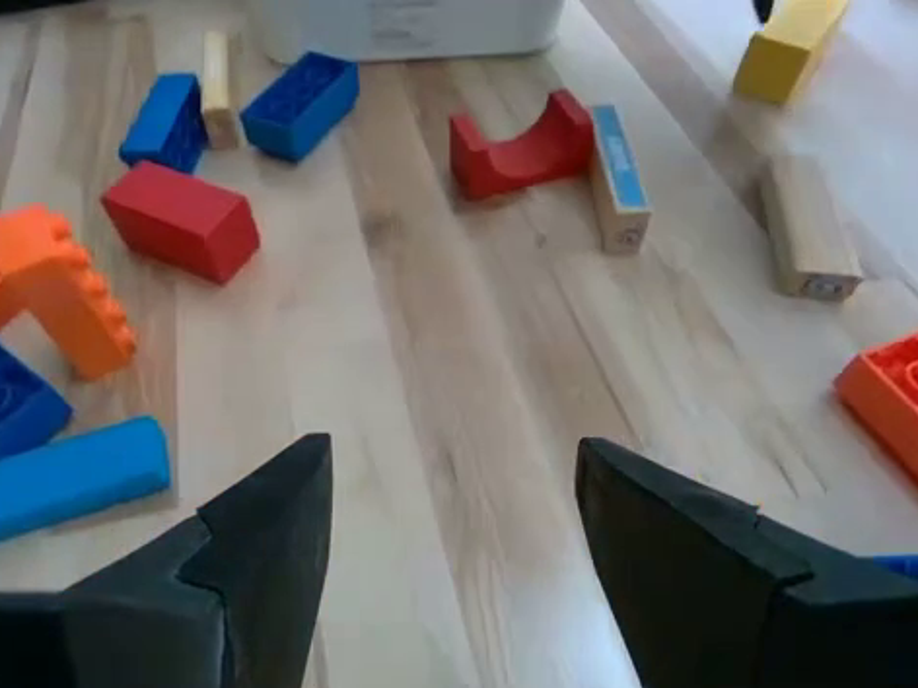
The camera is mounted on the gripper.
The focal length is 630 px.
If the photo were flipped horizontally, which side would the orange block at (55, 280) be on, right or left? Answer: right
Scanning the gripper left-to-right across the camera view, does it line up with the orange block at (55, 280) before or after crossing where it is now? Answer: before
